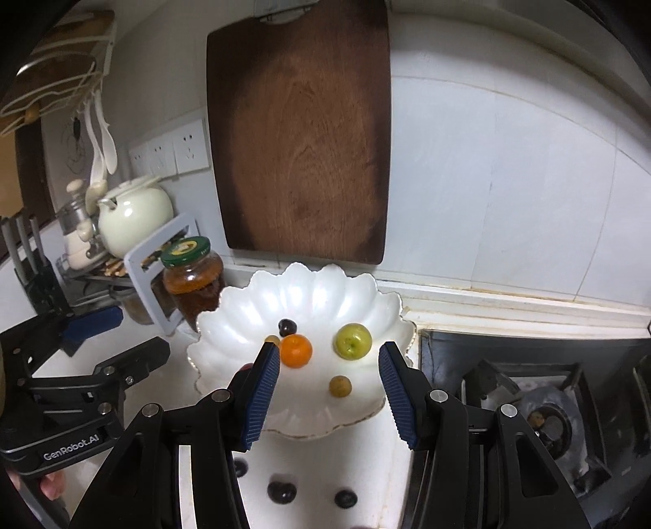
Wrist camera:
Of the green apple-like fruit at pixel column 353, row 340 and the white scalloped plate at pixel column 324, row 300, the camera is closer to the green apple-like fruit.
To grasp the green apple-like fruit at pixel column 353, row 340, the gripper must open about 0.047 meters.
